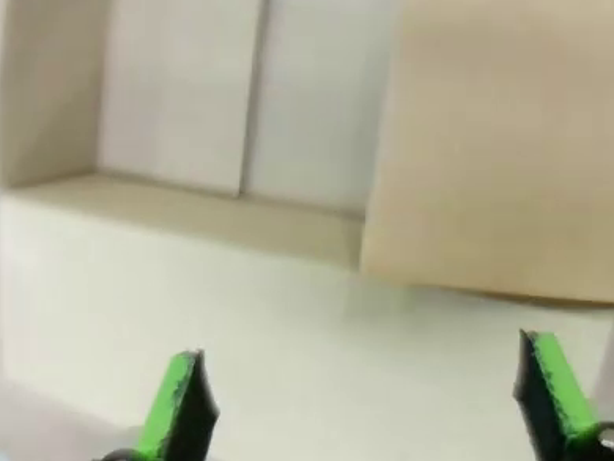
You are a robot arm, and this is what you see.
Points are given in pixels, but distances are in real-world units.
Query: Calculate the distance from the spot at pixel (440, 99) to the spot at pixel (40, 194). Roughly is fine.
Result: 25 cm
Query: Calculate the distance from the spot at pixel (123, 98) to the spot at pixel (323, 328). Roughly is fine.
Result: 23 cm
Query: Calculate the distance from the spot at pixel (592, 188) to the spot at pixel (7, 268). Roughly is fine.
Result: 32 cm
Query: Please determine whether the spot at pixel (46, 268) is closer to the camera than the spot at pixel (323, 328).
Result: no
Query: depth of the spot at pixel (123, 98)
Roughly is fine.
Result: 39 cm
